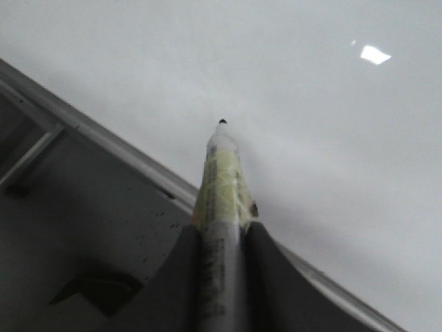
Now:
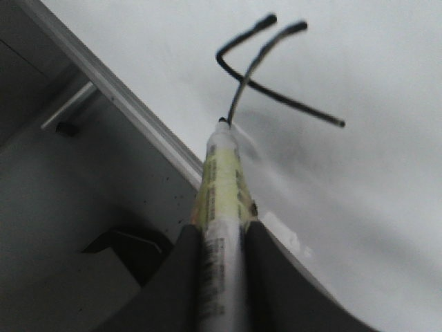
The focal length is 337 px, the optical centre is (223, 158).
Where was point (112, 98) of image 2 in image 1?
[78, 127]
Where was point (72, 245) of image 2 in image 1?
[36, 306]
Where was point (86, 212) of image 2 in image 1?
[47, 269]
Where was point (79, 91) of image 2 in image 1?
[27, 151]
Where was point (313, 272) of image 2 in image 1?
hidden
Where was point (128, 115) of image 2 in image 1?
[91, 137]
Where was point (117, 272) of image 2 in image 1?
[88, 315]
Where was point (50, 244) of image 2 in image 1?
[13, 309]
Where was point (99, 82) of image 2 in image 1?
[65, 116]
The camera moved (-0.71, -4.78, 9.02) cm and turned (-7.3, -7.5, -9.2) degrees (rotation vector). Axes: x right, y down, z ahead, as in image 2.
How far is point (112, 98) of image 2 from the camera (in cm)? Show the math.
Match in image 1: (78, 127)
Lens distortion: small
Corrected for the turn = (78, 127) rotated by (7.3, 7.5, 9.2) degrees = (135, 66)
Parallax in y = 66 - 98 = -32 px
Pixels from centre = 66 - 158 = -92 px
Depth = (focal length × move down - pixels from centre × move ahead) / parallax = (337 × (-4.78) - (-92) × 9.02) / (-32) = (-1610.86 - (-829.84)) / (-32) = -781.02 / (-32) = 24.4 cm
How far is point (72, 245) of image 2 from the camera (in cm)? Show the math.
Match in image 1: (36, 306)
Lens distortion: small
Corrected for the turn = (36, 306) rotated by (7.3, 7.5, 9.2) degrees = (80, 225)
Parallax in y = 225 - 245 = -20 px
Pixels from centre = 225 - 158 = 67 px
Depth = (focal length × move down - pixels from centre × move ahead) / parallax = (337 × (-4.78) - 67 × 9.02) / (-20) = (-1610.86 - 604.34) / (-20) = -2215.2 / (-20) = 110.8 cm
